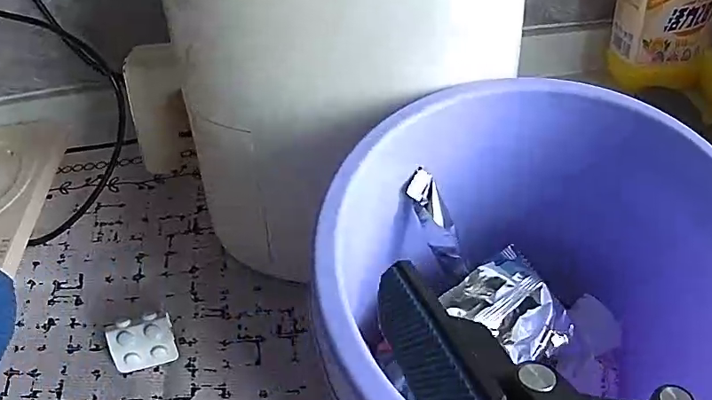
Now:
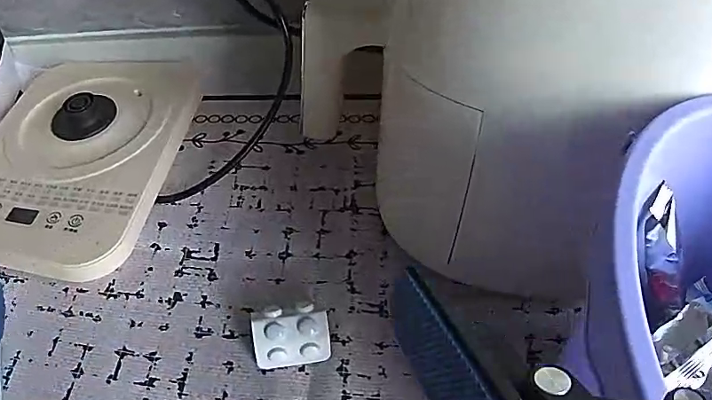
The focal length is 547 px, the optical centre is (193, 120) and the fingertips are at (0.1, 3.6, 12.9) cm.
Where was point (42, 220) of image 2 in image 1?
out of view
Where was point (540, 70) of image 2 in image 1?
[294, 92]
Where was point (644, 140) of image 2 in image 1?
[370, 137]
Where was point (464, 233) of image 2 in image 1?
[274, 238]
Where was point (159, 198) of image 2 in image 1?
[31, 241]
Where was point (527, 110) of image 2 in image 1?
[289, 126]
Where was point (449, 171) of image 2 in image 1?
[243, 186]
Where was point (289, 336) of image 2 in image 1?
[138, 341]
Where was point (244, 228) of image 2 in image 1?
[103, 258]
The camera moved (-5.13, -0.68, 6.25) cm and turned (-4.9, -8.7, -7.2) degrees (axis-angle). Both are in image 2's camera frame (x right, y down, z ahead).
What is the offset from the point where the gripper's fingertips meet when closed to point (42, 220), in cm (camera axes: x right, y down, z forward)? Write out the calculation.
Same point in image 1: out of view, so can't triangulate
Estimated depth ≈ 36.6 cm
Right of the camera ≈ -10.6 cm
Down from the camera ≈ 7.0 cm
Offset = (right, down, depth) − fingertips = (-10.6, 7.0, 36.6) − (0.1, 3.6, 12.9) = (-10.7, 3.4, 23.7) cm
Between the fingers? no
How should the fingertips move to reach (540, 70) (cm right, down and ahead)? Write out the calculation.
Same point in image 1: (294, 92)
Lens distortion: too large to triangulate
Estimated depth ≈ 18.4 cm
Right of the camera ≈ 13.7 cm
Down from the camera ≈ -2.0 cm
Offset = (right, down, depth) − fingertips = (13.7, -2.0, 18.4) − (0.1, 3.6, 12.9) = (13.6, -5.6, 5.5) cm
Between the fingers? no
